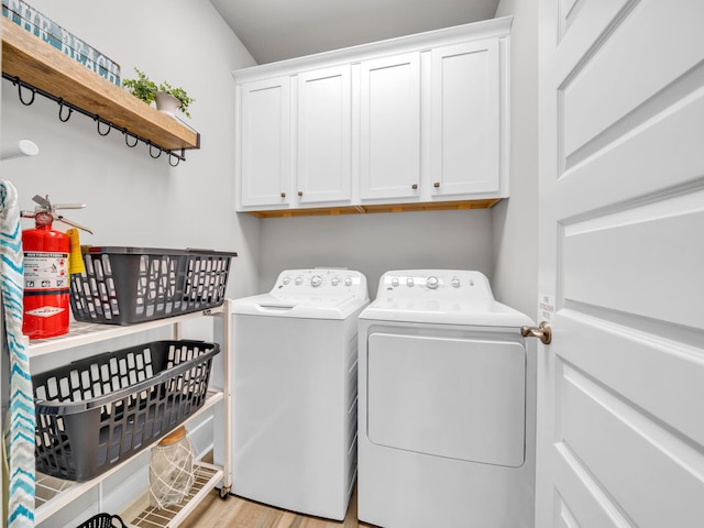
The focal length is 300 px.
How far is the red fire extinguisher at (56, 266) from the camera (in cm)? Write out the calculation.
Opposite edges: (47, 195), (47, 338)
Real span ≈ 36.5 cm
Span in pixels = 338 - 195 = 143 px
Distance = focal length × real span / span in pixels = 300 × 36.5 / 143 = 76.6 cm
